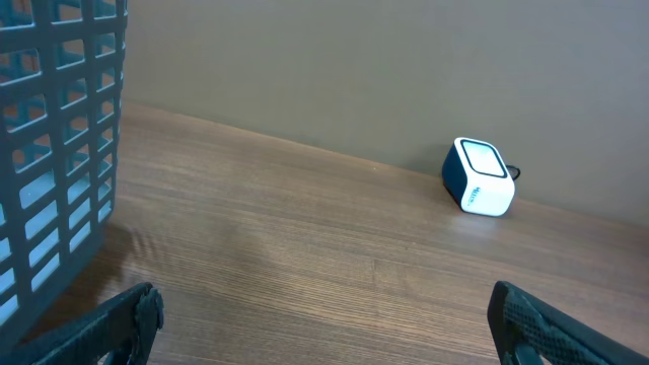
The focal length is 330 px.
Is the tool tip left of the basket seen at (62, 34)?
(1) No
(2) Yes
1
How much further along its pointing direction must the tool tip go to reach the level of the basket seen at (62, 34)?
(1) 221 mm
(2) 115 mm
2
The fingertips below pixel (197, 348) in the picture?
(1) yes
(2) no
2
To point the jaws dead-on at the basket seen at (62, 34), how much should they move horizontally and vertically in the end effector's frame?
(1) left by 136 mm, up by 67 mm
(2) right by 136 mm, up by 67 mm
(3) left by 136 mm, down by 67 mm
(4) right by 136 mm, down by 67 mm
1
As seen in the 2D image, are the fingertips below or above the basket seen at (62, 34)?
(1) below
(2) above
1
